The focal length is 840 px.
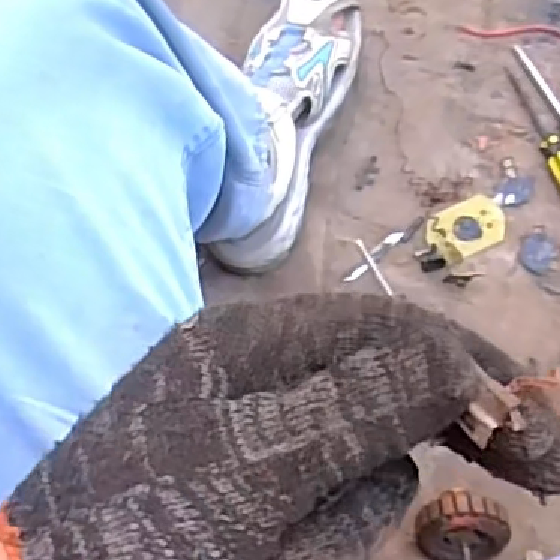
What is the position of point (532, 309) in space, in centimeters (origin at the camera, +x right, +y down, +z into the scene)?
(24.1, 2.8, 81.0)

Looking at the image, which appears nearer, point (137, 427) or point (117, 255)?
point (137, 427)

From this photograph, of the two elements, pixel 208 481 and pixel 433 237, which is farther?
pixel 433 237

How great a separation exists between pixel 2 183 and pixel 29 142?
0.017 metres

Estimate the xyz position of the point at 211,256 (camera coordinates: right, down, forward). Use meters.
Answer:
(-0.063, -0.021, 0.766)

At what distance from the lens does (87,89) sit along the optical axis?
12.37 inches

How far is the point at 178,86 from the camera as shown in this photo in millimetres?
360

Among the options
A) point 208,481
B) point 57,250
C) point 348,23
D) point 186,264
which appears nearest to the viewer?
point 208,481

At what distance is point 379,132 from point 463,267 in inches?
5.99

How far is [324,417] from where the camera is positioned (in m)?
0.189

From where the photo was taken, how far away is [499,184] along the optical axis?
804 mm

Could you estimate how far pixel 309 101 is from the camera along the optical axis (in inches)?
28.58

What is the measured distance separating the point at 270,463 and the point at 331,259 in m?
0.613

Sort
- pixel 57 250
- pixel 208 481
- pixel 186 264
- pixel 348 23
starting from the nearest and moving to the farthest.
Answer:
1. pixel 208 481
2. pixel 57 250
3. pixel 186 264
4. pixel 348 23

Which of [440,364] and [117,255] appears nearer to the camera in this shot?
[440,364]

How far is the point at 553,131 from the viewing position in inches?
32.15

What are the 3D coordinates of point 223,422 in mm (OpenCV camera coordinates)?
(-13, 32, 189)

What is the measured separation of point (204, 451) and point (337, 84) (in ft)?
1.997

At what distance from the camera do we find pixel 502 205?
2.631 feet

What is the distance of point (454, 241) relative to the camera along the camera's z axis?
31.42 inches

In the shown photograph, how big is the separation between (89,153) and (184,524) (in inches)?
6.95

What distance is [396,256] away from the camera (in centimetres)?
80.0

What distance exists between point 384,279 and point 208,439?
0.620 meters
